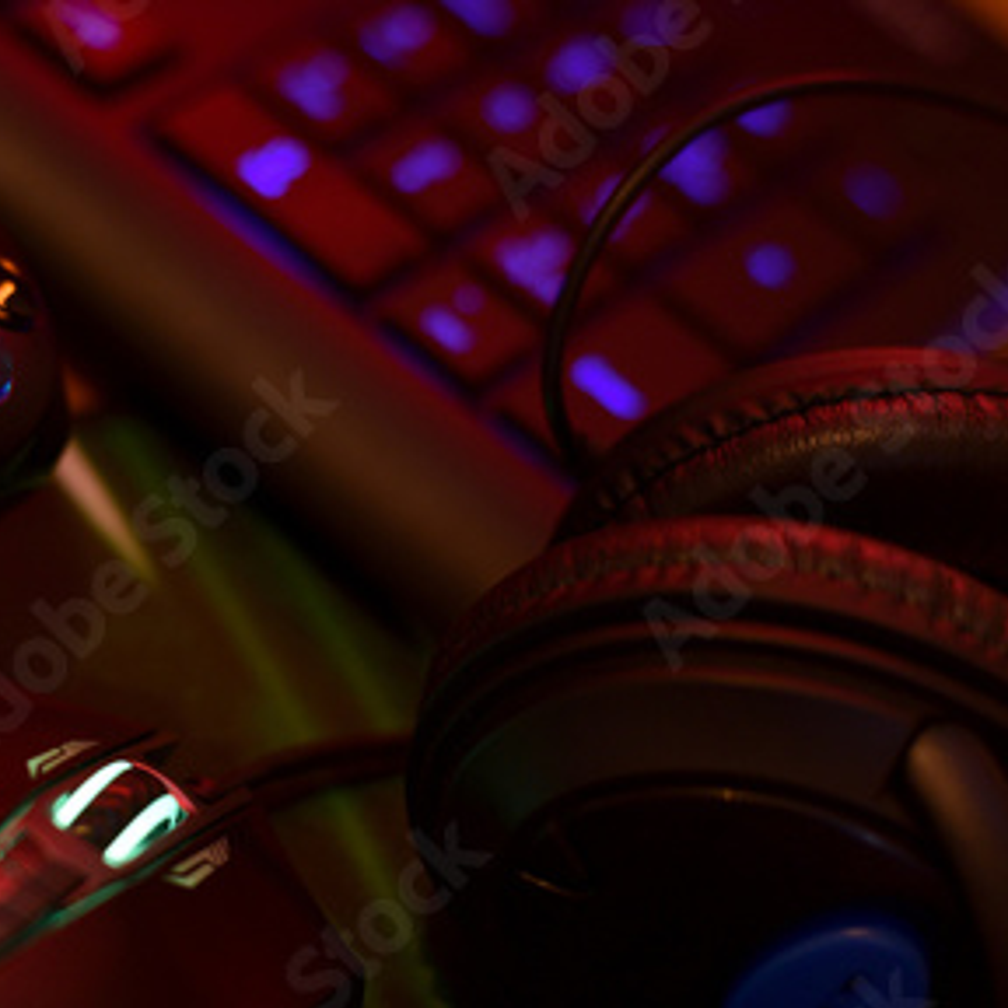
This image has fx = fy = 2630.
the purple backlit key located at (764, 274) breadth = 1.6 cm.
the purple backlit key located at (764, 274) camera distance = 35.4 cm.
